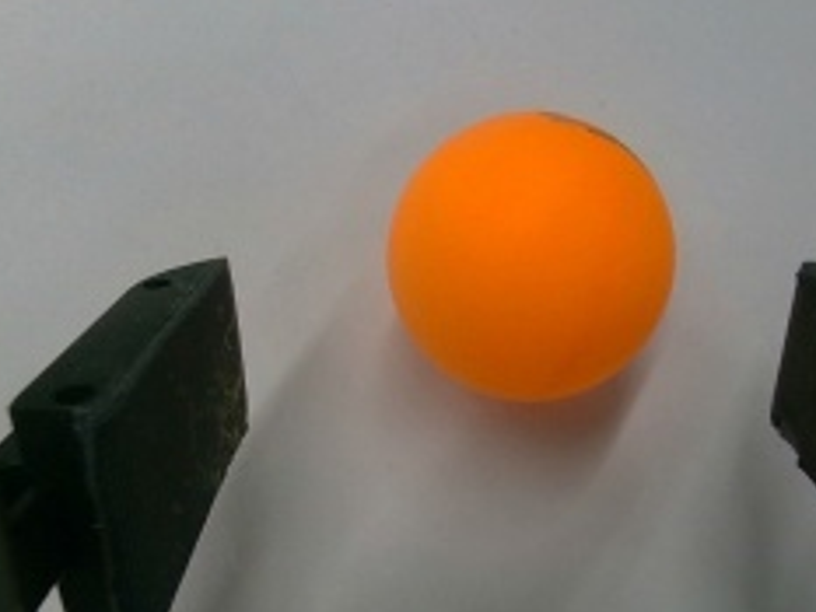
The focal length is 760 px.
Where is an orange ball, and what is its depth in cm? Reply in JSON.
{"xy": [530, 229], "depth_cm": 9.0}
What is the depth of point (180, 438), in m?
0.086
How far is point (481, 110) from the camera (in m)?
0.142
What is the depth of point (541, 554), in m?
0.113
